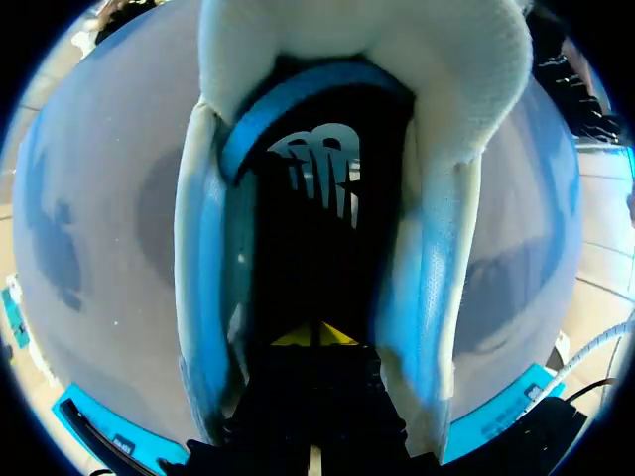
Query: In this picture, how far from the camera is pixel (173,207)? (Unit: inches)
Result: Its depth is about 4.5in.
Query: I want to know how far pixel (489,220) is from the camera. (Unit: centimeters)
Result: The camera is 14.0cm from pixel (489,220).
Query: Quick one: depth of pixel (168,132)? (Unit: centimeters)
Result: 10.5cm from the camera.
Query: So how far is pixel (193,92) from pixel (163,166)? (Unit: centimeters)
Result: Looks like 5.8cm.
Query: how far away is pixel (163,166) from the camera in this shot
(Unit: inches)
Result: Approximately 4.3in.
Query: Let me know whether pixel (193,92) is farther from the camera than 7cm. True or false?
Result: true
